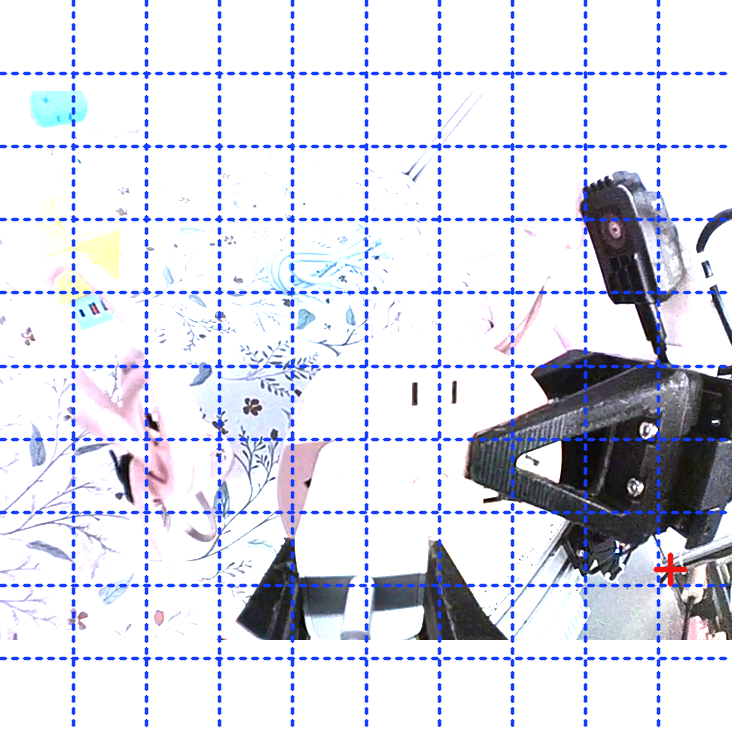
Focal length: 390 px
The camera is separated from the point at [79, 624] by 16 cm.
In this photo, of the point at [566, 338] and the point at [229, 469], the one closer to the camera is the point at [229, 469].
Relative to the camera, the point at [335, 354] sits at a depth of 39 cm.
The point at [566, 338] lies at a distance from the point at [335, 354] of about 50 cm.
